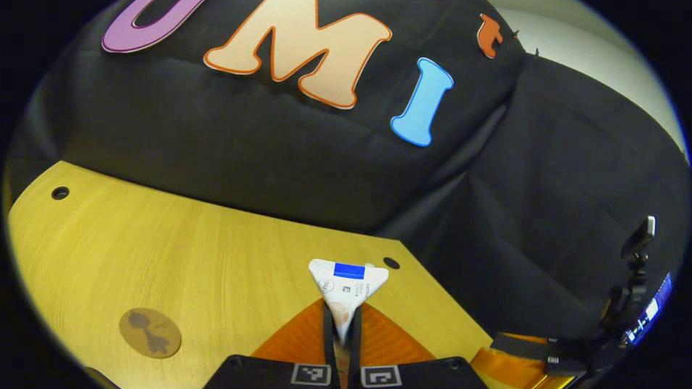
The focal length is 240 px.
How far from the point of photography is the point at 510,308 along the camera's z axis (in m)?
0.635

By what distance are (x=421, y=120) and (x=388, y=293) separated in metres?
0.526

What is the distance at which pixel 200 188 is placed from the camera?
1.455 feet

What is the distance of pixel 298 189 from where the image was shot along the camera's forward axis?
0.550m

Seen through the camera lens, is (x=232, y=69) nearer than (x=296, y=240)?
Yes

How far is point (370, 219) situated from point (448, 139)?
0.403m

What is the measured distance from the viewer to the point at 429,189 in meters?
0.795

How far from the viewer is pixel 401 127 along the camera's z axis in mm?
587

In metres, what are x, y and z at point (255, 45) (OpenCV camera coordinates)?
(-0.173, -0.328, 0.334)

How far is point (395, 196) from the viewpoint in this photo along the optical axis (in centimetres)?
72.3

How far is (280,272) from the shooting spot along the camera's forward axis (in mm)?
397

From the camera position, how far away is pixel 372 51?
1.443ft

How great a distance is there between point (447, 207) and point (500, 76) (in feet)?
2.269

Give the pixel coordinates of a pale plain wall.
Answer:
[572,49]

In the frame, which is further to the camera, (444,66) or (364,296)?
(444,66)

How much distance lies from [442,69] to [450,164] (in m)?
0.389

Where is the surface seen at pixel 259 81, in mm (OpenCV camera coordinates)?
(-170, -255, 383)

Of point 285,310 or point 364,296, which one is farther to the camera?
point 285,310
